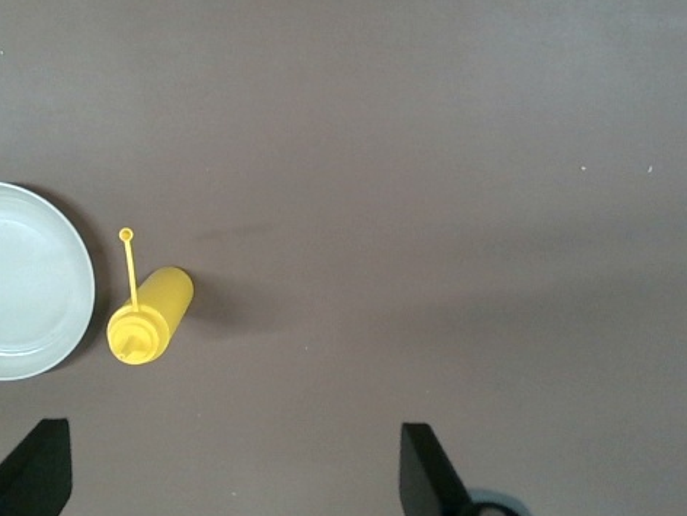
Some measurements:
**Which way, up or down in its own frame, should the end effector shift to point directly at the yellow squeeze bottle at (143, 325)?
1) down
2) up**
1) down

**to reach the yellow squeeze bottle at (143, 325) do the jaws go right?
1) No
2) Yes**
1) No

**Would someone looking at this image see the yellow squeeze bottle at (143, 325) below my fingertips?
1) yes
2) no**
2) no

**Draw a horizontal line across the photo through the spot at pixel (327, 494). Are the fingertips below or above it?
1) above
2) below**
1) above

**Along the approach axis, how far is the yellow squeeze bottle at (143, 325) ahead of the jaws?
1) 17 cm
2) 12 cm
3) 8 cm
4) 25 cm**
4) 25 cm

